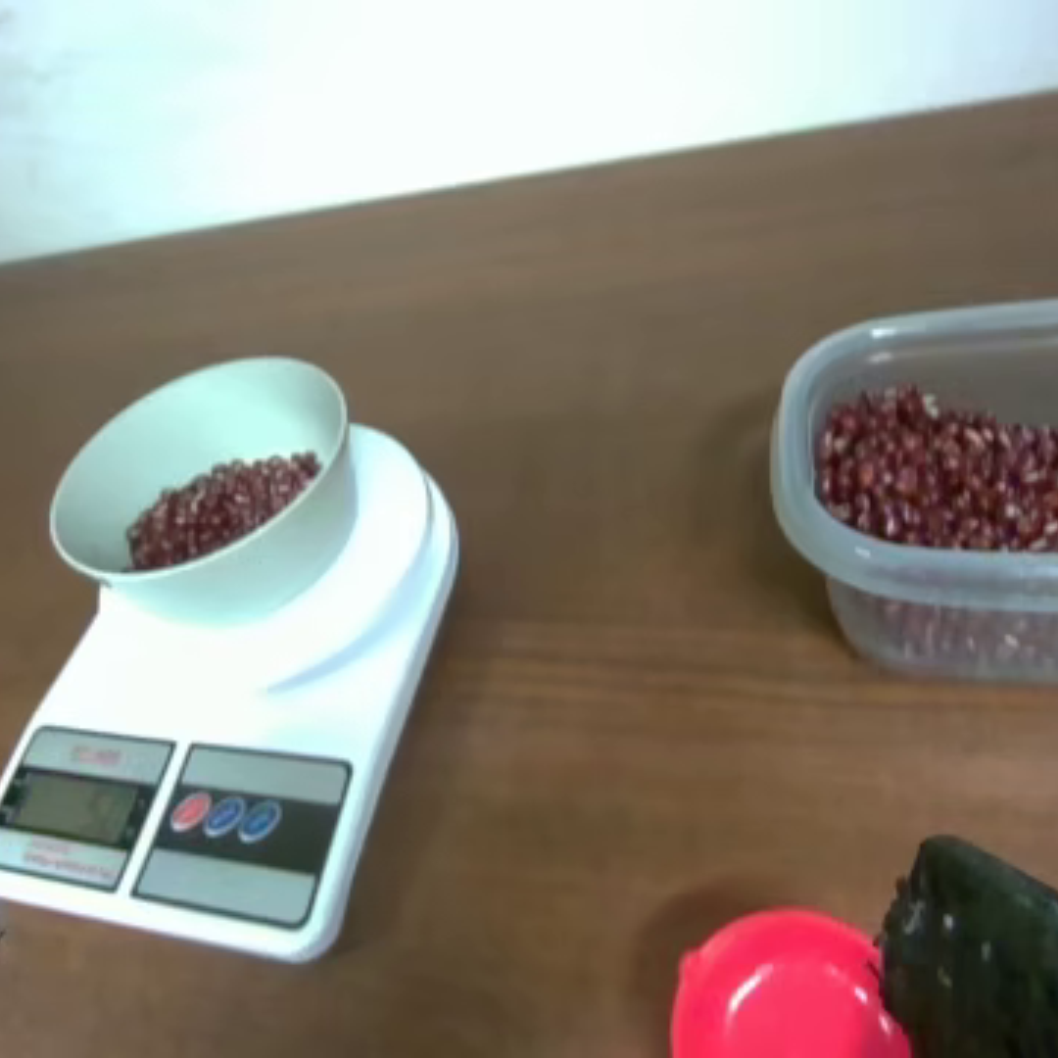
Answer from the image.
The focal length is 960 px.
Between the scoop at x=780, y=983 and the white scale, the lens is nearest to the scoop.
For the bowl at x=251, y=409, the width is 11.9 cm.
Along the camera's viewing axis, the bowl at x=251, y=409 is 40.9 cm out.
